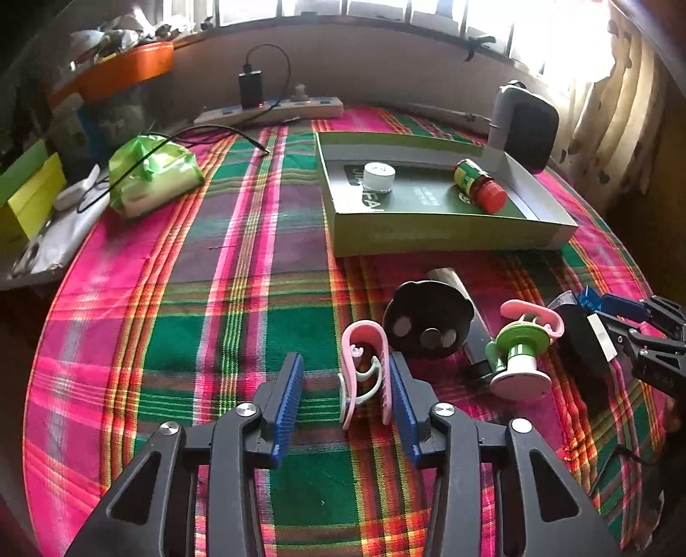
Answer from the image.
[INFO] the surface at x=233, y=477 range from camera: 0.05 m
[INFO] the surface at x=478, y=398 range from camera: 0.12 m
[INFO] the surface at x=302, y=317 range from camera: 0.14 m
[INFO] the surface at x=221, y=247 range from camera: 0.17 m
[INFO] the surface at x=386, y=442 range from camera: 0.11 m
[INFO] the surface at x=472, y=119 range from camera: 0.39 m
